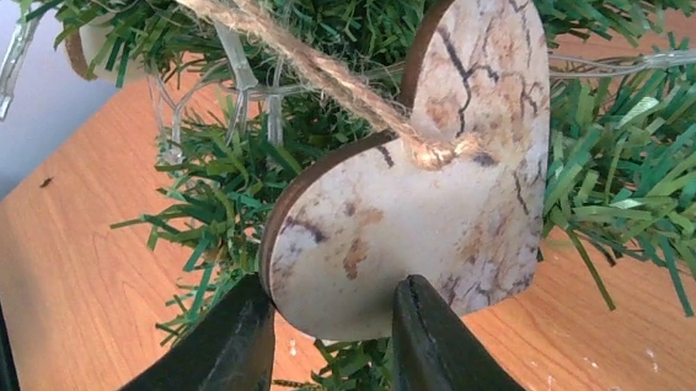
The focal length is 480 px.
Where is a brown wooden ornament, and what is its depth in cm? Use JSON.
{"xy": [365, 220], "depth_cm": 8.3}
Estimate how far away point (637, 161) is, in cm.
12.2
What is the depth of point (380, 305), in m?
0.091
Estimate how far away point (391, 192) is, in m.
0.084
